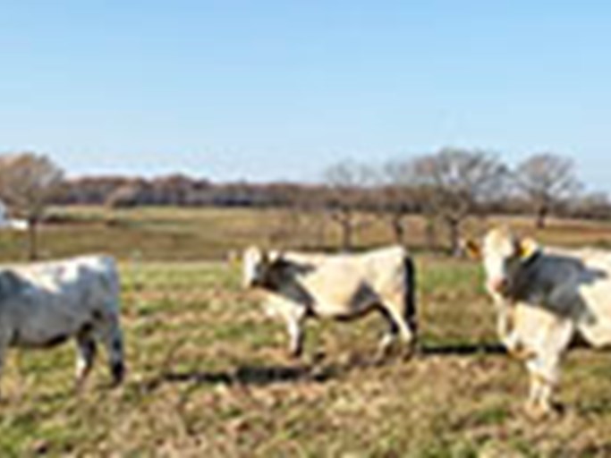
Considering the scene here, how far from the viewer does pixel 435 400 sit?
10.5m

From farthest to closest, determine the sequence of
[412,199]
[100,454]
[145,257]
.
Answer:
[412,199] → [145,257] → [100,454]

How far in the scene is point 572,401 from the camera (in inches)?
408

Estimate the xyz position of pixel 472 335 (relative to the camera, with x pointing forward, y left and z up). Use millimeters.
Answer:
(16235, -3209, -2035)

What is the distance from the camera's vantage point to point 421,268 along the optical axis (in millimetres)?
35353

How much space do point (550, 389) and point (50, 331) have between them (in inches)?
255

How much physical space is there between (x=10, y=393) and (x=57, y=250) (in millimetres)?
59334

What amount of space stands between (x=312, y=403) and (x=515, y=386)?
2.88 m

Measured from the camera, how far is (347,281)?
574 inches

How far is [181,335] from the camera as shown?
53.2ft

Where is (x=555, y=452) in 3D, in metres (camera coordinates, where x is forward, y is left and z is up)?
(8.07, -2.40, -2.14)

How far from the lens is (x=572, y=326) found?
9.86 m

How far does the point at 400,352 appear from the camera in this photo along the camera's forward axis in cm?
1402

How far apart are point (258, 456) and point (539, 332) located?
12.4 feet

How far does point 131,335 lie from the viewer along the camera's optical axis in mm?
16347

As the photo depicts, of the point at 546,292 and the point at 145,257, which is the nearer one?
the point at 546,292

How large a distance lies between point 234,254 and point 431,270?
1645 centimetres

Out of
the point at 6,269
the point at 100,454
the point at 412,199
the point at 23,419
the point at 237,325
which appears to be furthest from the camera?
the point at 412,199

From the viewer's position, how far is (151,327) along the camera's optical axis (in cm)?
1715

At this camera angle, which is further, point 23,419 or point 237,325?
point 237,325

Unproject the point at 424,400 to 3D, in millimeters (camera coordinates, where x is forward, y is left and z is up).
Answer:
(10477, -1470, -2117)

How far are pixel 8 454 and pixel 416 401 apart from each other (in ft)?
15.4

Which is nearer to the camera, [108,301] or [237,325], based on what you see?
[108,301]
